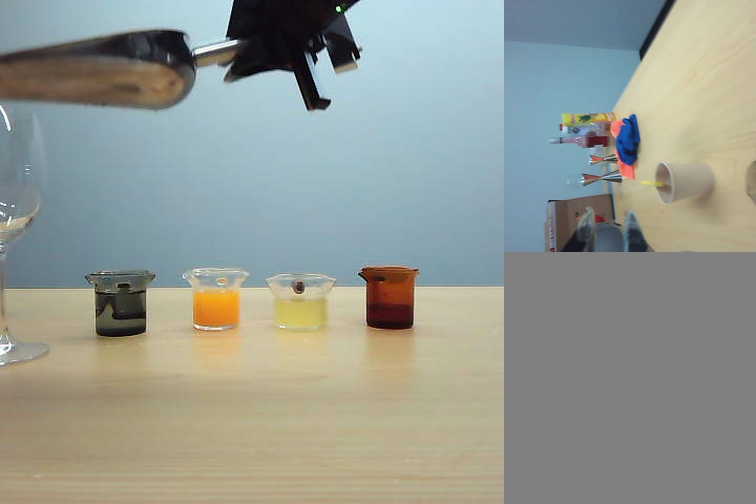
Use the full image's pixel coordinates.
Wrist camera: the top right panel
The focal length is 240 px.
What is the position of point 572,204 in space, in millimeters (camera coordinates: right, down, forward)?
(-275, 376, 1153)

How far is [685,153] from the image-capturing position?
0.535m

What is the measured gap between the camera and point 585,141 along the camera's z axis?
1214 mm

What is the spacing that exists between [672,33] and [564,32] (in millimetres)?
1988

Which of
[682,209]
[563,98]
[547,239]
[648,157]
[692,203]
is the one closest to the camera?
[692,203]

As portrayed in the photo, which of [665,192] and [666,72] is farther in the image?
[666,72]

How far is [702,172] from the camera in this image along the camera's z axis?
441 mm

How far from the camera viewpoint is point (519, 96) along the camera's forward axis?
2084 millimetres

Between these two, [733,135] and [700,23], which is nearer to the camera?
[733,135]

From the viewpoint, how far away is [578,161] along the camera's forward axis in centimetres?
207.2

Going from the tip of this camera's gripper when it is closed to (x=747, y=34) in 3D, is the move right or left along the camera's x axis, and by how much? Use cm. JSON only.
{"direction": "right", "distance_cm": 18.4}

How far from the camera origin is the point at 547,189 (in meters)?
1.897

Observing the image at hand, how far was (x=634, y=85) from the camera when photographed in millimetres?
842

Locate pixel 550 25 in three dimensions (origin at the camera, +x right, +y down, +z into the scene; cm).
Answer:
(-71.6, -90.7, 218.2)

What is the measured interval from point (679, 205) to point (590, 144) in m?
0.710

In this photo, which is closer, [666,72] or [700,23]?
[700,23]

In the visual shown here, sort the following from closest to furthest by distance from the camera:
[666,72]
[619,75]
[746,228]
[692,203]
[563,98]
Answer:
[746,228] < [692,203] < [666,72] < [563,98] < [619,75]

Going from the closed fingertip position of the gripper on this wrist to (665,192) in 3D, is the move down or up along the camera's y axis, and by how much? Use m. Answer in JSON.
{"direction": "down", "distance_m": 0.093}

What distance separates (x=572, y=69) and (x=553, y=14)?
0.512m

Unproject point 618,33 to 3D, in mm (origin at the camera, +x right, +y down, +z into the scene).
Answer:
(-116, -953, 2473)

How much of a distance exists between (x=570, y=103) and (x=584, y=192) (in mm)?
822

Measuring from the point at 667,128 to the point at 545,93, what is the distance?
1.817m

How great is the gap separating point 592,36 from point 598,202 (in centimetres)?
180.6

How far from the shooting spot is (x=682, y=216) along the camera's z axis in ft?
1.839

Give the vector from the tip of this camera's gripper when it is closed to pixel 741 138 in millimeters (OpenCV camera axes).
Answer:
(185, -17, 282)

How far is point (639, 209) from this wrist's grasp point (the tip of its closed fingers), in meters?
0.788

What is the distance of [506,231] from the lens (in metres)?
1.696
